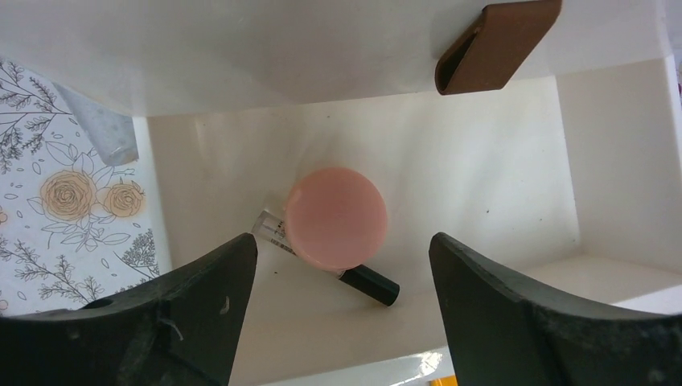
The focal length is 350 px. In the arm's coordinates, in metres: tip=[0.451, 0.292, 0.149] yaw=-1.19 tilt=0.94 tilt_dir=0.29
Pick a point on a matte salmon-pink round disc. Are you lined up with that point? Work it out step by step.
Matte salmon-pink round disc: at (334, 217)
Going straight down, the gripper lands at: (336, 236)
Gap right in the picture ≈ -0.001 m
Gap up in the picture ≈ 0.009 m
Picture right, in the arm's axes = (cos(yaw), sin(yaw)) = (cos(-1.19), sin(-1.19)) = (0.372, -0.928)
Picture up, in the arm's axes = (-sin(yaw), cos(yaw)) = (0.928, 0.372)
Move = gap right * picture right + gap up * picture up = -0.001 * (0.372, -0.928) + 0.009 * (0.928, 0.372) = (0.008, 0.004) m
Target = tip + move = (0.451, 0.292) + (0.008, 0.004) = (0.459, 0.296) m
Distance to move = sqrt(0.008^2 + 0.004^2) = 0.009 m
Lined up (within 0.02 m)? 0.009 < 0.02, so yes
